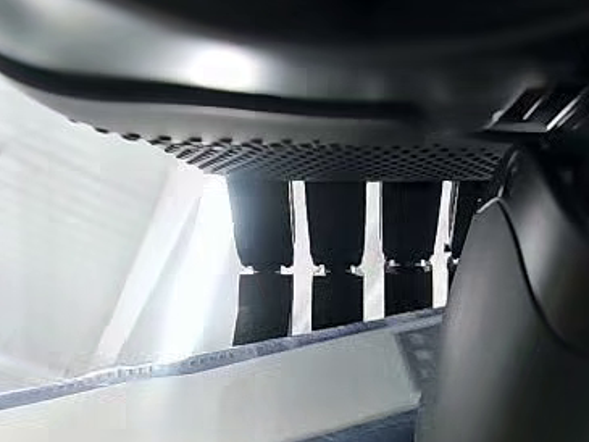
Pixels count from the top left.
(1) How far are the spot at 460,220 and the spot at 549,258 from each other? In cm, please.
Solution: 8.0 centimetres
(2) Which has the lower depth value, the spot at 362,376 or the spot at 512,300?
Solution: the spot at 512,300
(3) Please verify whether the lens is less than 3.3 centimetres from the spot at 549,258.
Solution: no
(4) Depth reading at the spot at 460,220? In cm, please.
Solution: 12.3 centimetres
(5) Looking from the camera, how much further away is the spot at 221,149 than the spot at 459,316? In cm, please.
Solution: 2.3 centimetres
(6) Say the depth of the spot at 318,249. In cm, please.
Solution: 14.3 centimetres
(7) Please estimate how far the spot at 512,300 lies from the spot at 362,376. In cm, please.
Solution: 5.1 centimetres
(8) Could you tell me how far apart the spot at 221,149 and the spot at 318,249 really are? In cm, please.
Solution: 6.6 centimetres
